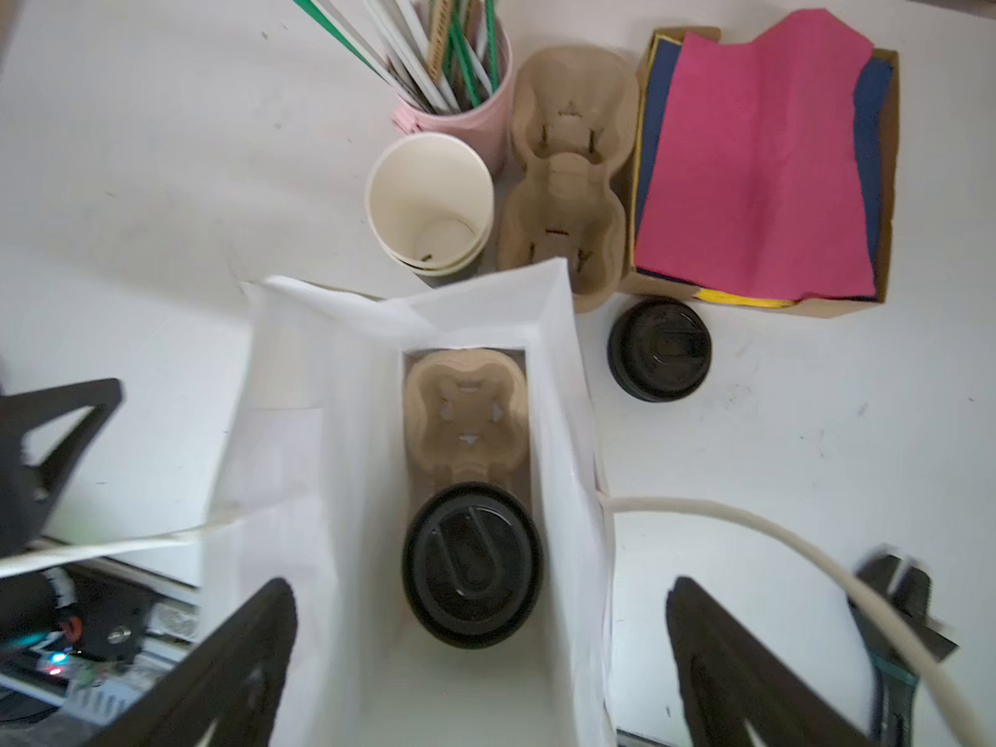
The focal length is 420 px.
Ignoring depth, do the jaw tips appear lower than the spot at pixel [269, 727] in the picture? No.
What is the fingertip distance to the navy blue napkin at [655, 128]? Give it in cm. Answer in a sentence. The distance from the fingertips to the navy blue napkin at [655, 128] is 39.2 centimeters.
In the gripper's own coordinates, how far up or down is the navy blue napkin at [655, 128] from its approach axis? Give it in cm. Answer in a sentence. The up/down offset of the navy blue napkin at [655, 128] from the tool axis, in the gripper's own frame, is 9.8 centimeters up.
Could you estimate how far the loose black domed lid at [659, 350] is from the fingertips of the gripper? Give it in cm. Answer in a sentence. The straight-line distance between the gripper tips and the loose black domed lid at [659, 350] is 32.1 centimeters.
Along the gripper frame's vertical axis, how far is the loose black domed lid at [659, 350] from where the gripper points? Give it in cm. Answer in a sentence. The gripper's vertical error to the loose black domed lid at [659, 350], expressed in its own frame, is 6.4 centimeters down.
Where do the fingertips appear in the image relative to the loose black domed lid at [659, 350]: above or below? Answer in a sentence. The fingertips appear below the loose black domed lid at [659, 350] in the image.
